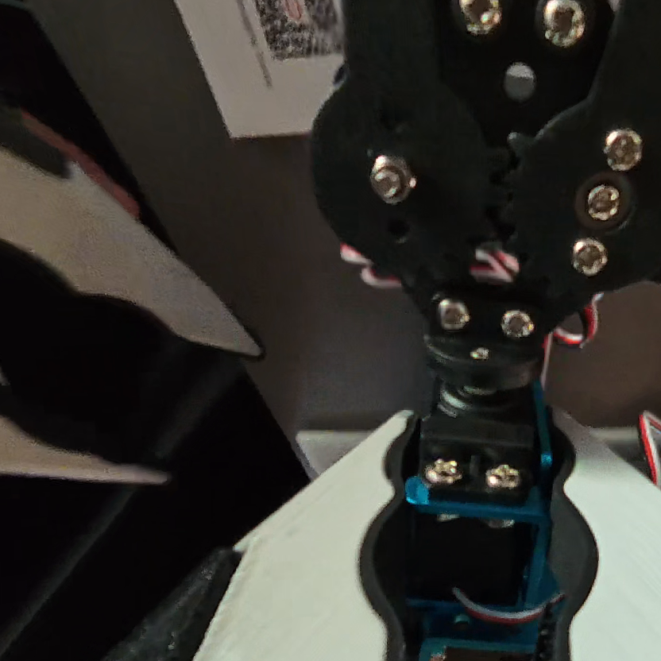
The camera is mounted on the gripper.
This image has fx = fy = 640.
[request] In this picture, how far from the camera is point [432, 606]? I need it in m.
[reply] 0.114
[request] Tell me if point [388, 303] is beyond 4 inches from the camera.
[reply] Yes
